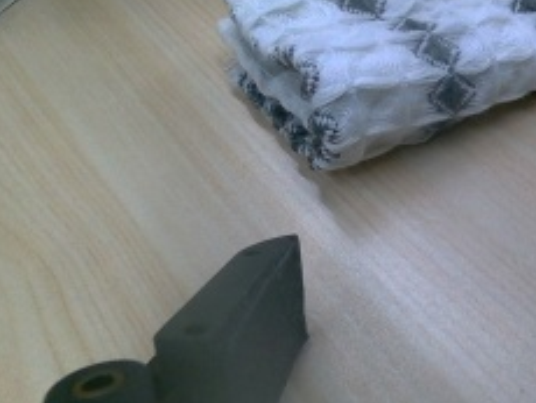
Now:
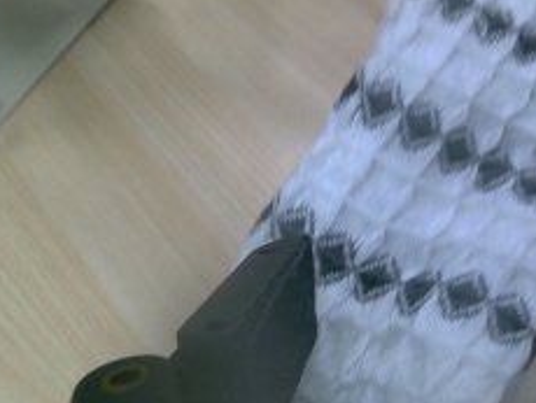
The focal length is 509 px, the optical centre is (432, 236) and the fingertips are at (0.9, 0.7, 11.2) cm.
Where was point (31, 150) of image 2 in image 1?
[25, 34]
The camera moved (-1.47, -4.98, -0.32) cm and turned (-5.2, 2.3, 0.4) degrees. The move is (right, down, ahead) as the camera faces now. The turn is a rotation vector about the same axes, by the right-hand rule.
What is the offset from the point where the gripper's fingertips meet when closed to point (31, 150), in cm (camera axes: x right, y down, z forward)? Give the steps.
Match in image 1: (25, 34)
Lens distortion: small
Without the rotation = (25, 34) rotated by (5.2, -2.3, -0.4) degrees = (-30, -27)
Parallax in y = -27 - 150 = -177 px
Pixels from centre = -27 - 236 = -263 px
Depth = (focal length * move down - pixels from centre * move ahead) / parallax = (509 * (-4.98) - (-263) * (-0.32)) / (-177) = (-2534.82 - 84.16) / (-177) = -2618.98 / (-177) = 14.8 cm
Right of the camera = (x - centre x) * depth / focal length = (31 - 432) * 14.8 / 509 = -11.7 cm
Down from the camera = (y - centre y) * depth / focal length = (150 - 236) * 14.8 / 509 = -2.5 cm
From the fingertips = (right, down, depth) - fingertips = (-11.7, -2.5, 14.8) - (0.9, 0.7, 11.2) = (-12.6, -3.2, 3.6) cm
Between the fingers? no
